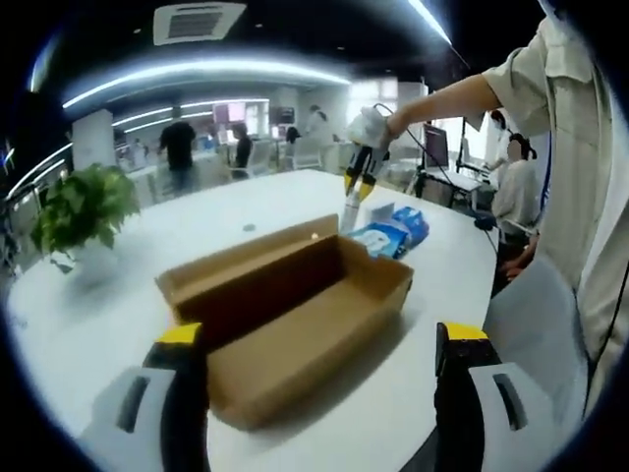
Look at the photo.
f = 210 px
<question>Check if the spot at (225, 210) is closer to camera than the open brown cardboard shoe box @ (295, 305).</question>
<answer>no</answer>
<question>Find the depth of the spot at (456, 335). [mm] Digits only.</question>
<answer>80</answer>
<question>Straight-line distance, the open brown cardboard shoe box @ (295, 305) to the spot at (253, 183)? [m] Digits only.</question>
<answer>0.856</answer>
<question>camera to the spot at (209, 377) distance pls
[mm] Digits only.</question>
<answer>193</answer>
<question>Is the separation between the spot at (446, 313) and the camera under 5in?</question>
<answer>no</answer>
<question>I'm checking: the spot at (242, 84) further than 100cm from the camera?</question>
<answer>yes</answer>
